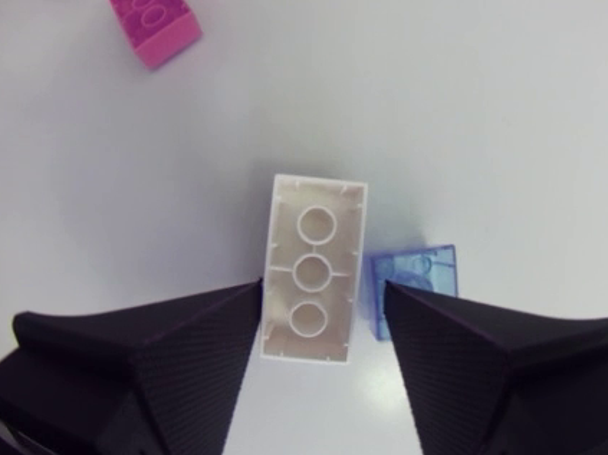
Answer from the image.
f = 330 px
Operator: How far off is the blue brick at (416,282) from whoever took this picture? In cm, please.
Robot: 11.8
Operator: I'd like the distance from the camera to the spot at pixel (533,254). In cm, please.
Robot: 13.1
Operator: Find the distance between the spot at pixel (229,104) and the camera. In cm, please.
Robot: 13.5
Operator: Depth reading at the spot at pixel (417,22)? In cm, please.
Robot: 13.6
